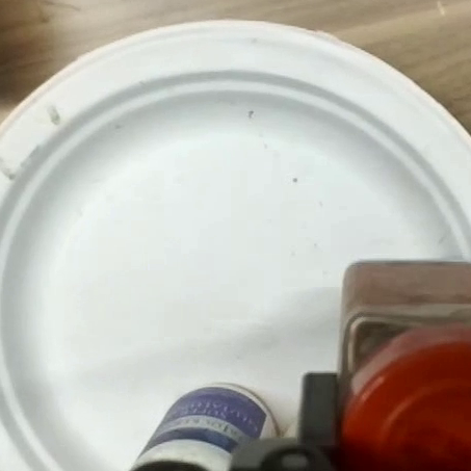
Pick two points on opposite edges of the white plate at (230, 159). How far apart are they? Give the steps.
True size ~ 15.1 cm
Edge pixels: (110, 44), (290, 421)
Apparent size = sqrt((290 - 110)**2 + (421 - 44)**2) = 418 px
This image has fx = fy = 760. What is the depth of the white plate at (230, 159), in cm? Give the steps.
Distance from the camera = focal length * true size / apparent size = 760 * 15.1 / 418 = 27.5 cm
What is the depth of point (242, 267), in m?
0.286
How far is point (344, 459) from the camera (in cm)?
13.6
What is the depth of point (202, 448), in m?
0.256
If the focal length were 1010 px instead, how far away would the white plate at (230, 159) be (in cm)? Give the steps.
Distance from the camera = focal length * true size / apparent size = 1010 * 15.1 / 418 = 36.5 cm
